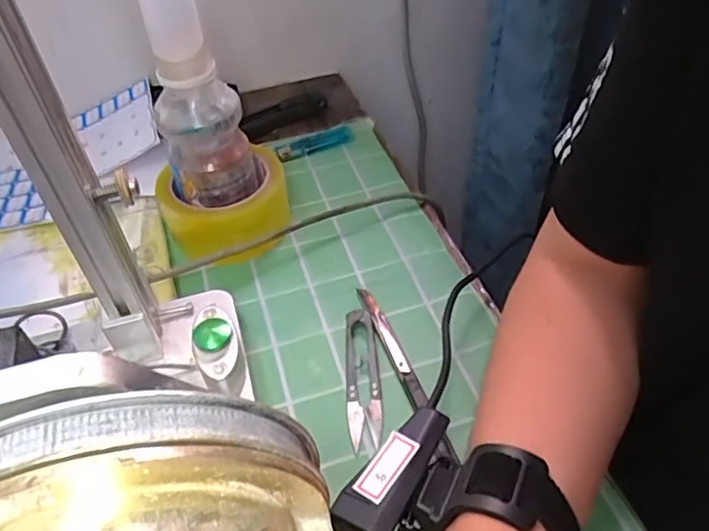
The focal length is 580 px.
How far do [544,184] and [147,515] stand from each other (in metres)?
0.658

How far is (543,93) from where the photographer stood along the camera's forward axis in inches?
24.12

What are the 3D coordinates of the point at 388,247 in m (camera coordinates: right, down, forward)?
(0.027, -0.014, 0.462)

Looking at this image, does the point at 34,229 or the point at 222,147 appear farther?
the point at 34,229

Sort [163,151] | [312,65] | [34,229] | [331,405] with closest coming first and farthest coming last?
[331,405], [34,229], [163,151], [312,65]

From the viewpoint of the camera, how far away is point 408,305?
1.388 ft

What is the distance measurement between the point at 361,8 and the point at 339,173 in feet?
0.730

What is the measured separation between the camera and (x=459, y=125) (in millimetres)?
753

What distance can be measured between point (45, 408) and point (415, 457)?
0.561 feet

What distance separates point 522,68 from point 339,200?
0.853 ft

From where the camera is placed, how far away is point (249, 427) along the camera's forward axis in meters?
0.160

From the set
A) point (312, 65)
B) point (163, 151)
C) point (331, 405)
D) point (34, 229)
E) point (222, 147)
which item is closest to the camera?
point (331, 405)

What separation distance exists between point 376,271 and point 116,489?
322mm

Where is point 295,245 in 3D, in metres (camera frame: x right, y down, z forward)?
(-0.048, -0.016, 0.472)

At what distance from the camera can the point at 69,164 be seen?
0.945 feet

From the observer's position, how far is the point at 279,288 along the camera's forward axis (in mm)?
442

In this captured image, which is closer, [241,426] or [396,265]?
[241,426]

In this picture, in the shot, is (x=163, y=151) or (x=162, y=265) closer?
(x=162, y=265)

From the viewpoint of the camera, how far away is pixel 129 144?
1.827 ft

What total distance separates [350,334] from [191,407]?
257mm

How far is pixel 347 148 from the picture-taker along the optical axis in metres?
0.552

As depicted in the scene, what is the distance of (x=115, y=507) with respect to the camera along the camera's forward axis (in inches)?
5.41

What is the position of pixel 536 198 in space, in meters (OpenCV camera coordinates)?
(0.230, -0.084, 0.730)
